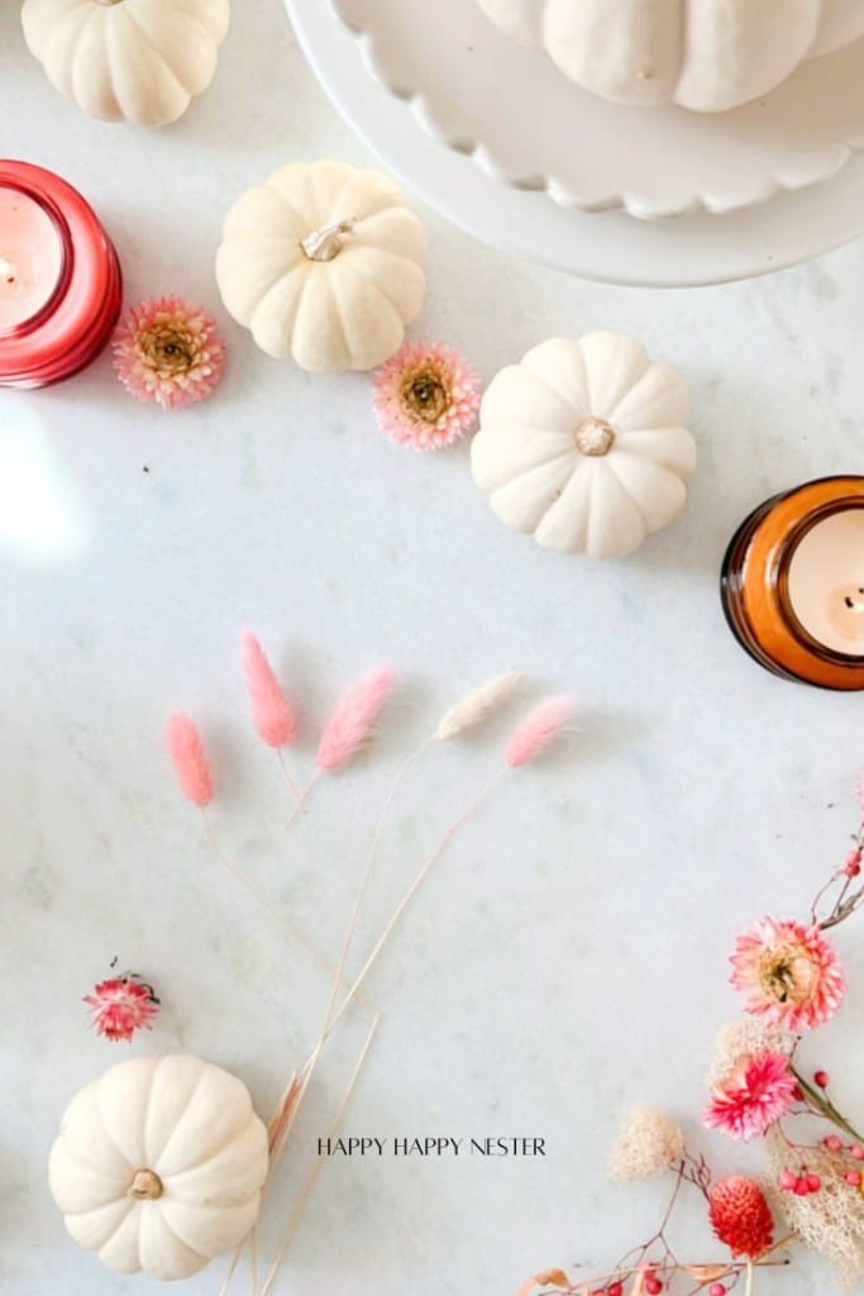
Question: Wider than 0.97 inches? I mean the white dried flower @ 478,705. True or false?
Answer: false

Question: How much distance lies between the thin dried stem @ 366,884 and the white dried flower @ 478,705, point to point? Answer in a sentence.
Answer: The distance of the thin dried stem @ 366,884 from the white dried flower @ 478,705 is about 3.1 inches.

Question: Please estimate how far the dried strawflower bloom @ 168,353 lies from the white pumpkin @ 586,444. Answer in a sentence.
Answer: The dried strawflower bloom @ 168,353 and the white pumpkin @ 586,444 are 6.0 inches apart.

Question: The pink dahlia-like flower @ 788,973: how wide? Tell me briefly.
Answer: For the pink dahlia-like flower @ 788,973, the width is 1.6 inches.

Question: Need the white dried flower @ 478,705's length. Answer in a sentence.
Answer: The physical length of the white dried flower @ 478,705 comes to roughly 1.5 inches.

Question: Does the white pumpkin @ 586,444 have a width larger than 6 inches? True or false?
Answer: false

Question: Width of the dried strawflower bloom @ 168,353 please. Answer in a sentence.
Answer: The physical width of the dried strawflower bloom @ 168,353 comes out to 1.6 inches.

